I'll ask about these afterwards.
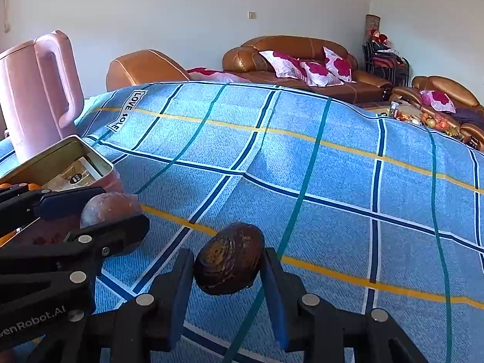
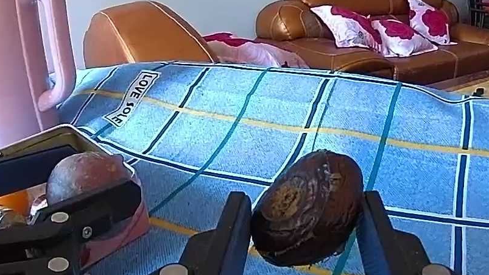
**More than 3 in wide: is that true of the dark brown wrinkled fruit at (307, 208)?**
Nope.

